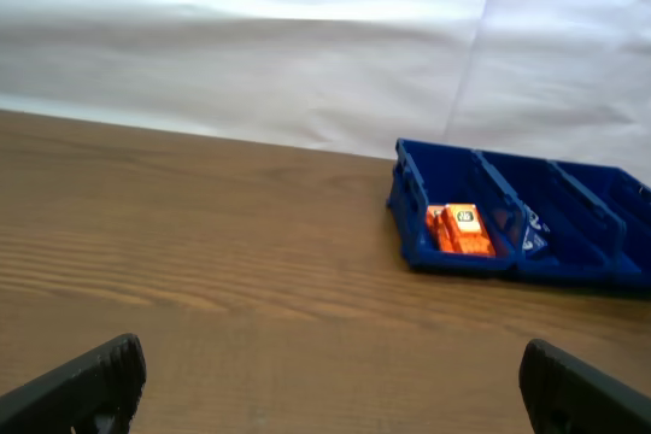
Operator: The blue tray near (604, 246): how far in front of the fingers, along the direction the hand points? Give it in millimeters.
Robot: about 278 mm
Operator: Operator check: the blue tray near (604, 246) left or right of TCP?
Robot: right
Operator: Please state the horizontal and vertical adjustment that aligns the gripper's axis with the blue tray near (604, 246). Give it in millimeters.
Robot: 261 mm right, then 123 mm down
